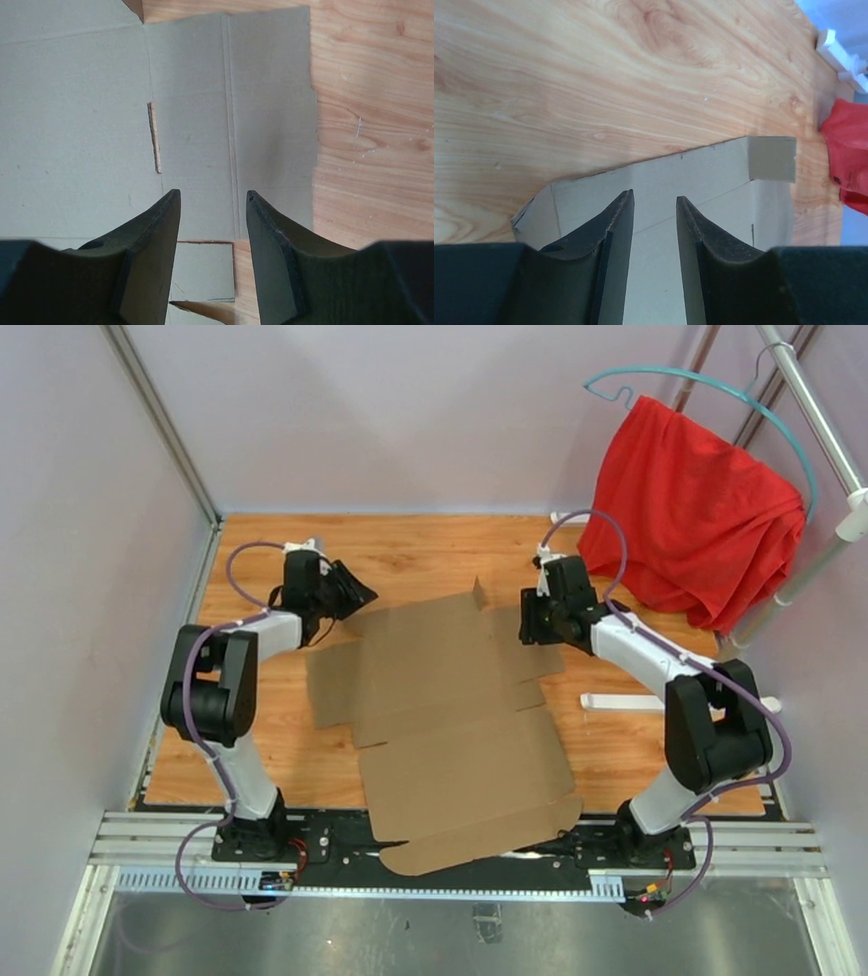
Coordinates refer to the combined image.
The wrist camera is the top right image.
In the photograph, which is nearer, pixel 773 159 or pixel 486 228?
pixel 486 228

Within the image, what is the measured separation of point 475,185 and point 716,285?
0.491ft

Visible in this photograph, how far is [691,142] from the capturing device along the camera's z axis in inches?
10.64

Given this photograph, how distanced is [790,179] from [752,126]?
8.3 cm

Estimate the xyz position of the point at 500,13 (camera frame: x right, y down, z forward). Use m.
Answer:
(-0.090, -0.088, 0.152)

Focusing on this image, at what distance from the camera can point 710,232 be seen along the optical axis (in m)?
0.09

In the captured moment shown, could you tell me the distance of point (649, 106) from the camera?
230 millimetres

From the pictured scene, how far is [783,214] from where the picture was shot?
1.392ft

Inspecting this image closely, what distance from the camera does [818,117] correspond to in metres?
0.51

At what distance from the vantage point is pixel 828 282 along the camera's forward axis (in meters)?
0.03

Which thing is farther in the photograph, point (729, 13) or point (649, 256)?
point (729, 13)

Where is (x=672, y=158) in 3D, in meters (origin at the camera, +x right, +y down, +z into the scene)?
(0.016, -0.006, 0.248)

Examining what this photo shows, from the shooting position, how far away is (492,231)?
0.511 ft

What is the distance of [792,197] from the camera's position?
446mm

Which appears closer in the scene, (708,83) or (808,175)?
(708,83)

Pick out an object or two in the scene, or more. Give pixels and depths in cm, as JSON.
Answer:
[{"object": "box", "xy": [705, 182], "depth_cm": 28.4}]

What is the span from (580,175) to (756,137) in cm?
23.2

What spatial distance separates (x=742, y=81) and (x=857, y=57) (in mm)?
424
